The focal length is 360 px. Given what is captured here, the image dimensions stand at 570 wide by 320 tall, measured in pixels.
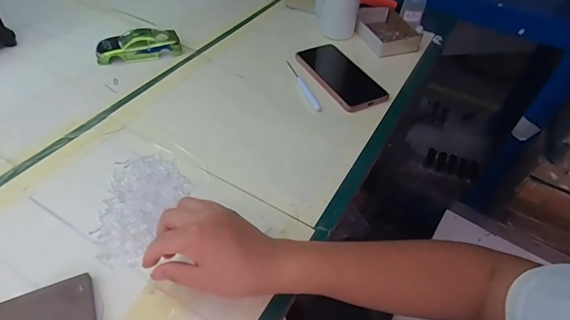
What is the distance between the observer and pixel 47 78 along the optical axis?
0.535 m

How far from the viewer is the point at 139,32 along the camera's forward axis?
0.574m

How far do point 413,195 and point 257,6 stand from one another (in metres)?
0.711

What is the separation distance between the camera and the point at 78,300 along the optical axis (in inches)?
12.35

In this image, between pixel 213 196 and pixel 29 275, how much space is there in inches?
7.28

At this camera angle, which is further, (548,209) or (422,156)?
(422,156)

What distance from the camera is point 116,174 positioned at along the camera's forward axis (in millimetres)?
422

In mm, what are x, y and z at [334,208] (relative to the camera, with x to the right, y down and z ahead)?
(56, 55, 412)

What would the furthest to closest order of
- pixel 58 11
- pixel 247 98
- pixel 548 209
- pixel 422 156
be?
pixel 422 156
pixel 548 209
pixel 58 11
pixel 247 98

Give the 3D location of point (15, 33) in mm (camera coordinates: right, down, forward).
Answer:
(-447, -211, 600)

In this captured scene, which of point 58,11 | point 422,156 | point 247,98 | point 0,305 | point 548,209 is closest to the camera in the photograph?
point 0,305

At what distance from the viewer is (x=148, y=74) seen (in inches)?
22.04

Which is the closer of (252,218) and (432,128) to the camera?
(252,218)

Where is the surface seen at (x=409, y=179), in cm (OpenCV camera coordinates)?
(37.8, 6.0, 109.8)

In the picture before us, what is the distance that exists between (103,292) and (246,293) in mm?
139

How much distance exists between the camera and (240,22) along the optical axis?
67.5 centimetres

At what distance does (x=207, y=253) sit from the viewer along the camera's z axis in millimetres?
287

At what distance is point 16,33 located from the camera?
1.967 ft

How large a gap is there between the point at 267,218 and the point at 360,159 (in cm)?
14.4

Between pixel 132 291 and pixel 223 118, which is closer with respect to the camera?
pixel 132 291

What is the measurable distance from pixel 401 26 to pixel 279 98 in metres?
0.297

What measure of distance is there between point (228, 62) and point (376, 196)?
736 millimetres

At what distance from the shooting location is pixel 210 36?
0.639 metres
